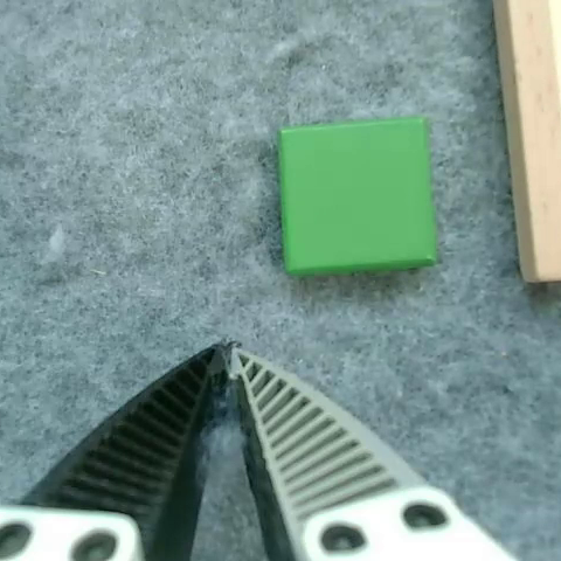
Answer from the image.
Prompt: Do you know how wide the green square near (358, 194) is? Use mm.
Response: 34

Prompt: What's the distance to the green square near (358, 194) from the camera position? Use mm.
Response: 122

